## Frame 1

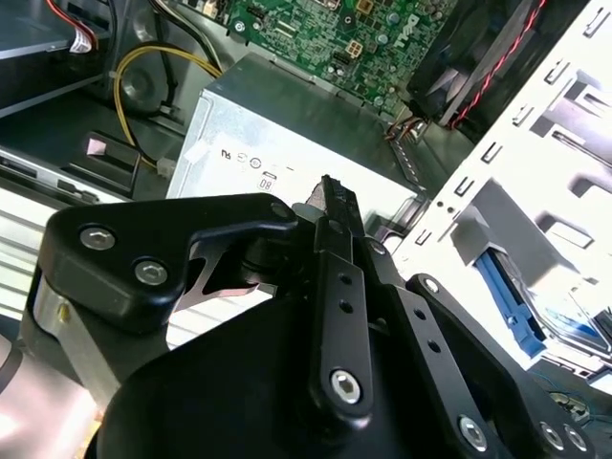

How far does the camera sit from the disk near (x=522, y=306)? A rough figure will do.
31 centimetres

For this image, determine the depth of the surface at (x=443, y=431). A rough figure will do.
7 centimetres

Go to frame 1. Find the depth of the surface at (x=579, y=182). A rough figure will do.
37 centimetres

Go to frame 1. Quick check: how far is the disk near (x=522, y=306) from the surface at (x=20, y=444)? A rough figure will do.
49 centimetres

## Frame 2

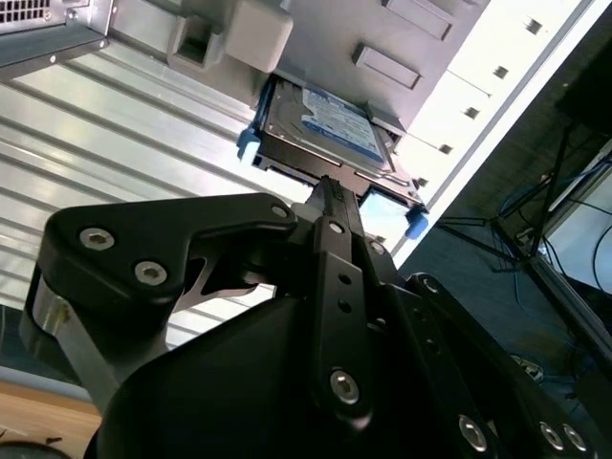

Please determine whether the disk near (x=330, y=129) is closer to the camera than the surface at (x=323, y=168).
No

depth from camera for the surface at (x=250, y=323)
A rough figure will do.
8 centimetres

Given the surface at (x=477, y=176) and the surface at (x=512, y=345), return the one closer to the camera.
The surface at (x=477, y=176)

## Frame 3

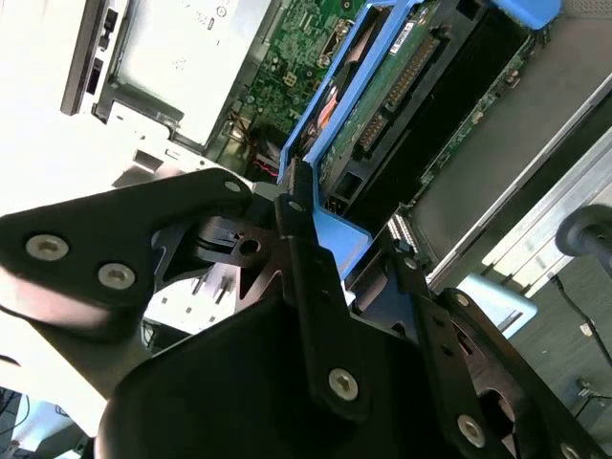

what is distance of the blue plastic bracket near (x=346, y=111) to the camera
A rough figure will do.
15 centimetres

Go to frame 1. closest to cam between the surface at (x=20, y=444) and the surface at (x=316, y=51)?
The surface at (x=316, y=51)

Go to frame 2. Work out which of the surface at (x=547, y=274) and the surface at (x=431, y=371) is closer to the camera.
The surface at (x=431, y=371)

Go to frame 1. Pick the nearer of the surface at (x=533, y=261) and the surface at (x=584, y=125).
The surface at (x=533, y=261)

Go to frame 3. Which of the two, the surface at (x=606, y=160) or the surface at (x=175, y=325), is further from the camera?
The surface at (x=175, y=325)

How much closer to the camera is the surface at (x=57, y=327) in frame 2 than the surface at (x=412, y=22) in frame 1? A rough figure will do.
22 centimetres

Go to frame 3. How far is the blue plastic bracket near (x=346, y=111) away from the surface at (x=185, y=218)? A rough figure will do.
8 centimetres

